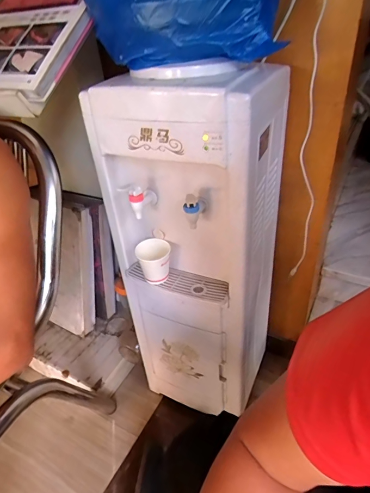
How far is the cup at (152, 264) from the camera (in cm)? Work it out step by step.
Edges: (152, 238), (152, 284)
Physical size ≈ 9.2 cm
Apparent size = 284 - 238 = 46 px
Focal length ≈ 330 px
Distance from the camera = focal length · physical size / apparent size = 330 · 9.2 / 46 = 66.0 cm
